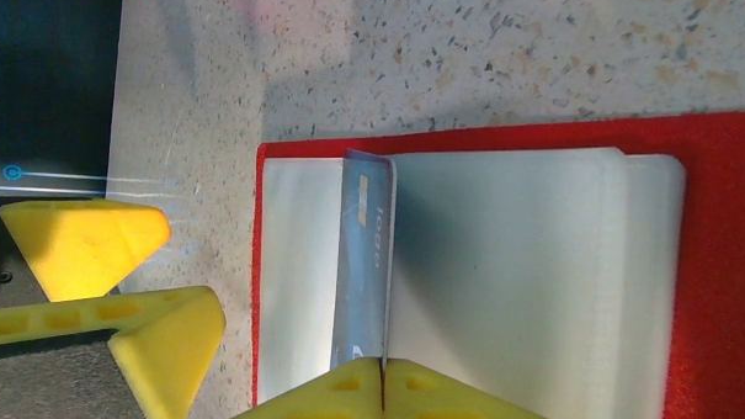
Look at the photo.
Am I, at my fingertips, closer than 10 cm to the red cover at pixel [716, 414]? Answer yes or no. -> Yes
